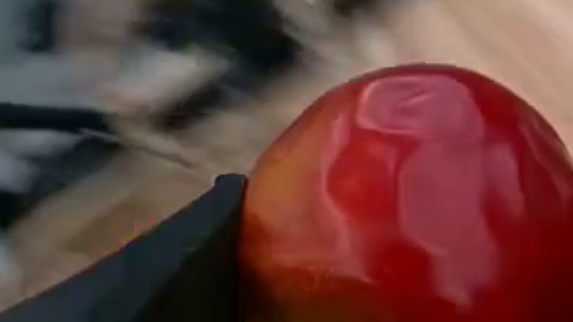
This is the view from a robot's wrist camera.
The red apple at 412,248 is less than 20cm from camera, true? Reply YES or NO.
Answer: YES
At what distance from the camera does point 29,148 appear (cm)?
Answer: Around 71cm
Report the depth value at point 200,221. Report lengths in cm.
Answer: Around 9cm
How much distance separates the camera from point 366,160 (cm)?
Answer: Around 9cm
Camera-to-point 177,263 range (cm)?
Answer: Around 8cm
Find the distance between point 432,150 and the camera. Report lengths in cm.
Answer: Around 9cm
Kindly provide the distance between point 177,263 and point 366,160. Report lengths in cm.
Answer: Around 3cm
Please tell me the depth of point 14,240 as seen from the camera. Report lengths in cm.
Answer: Around 75cm
